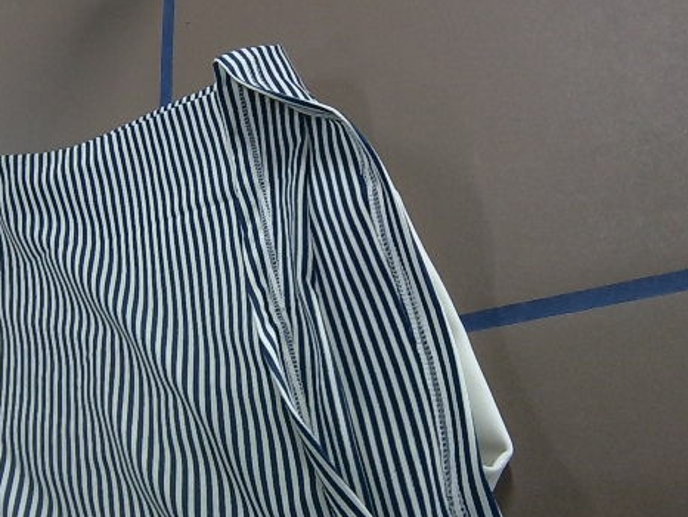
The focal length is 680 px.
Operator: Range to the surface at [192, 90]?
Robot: 19.1 inches
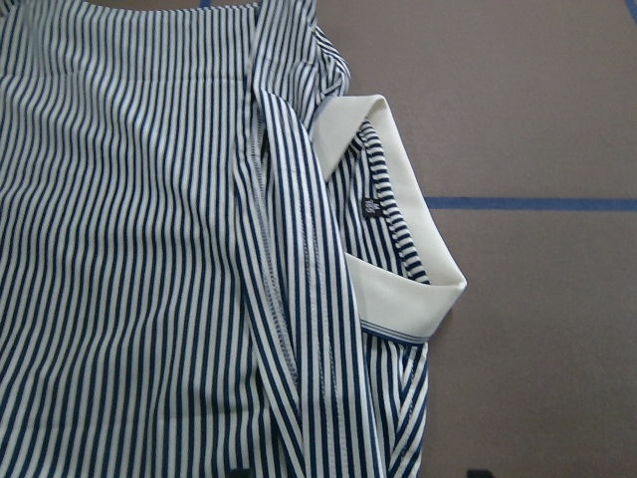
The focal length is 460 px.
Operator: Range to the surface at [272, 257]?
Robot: 11.1 inches
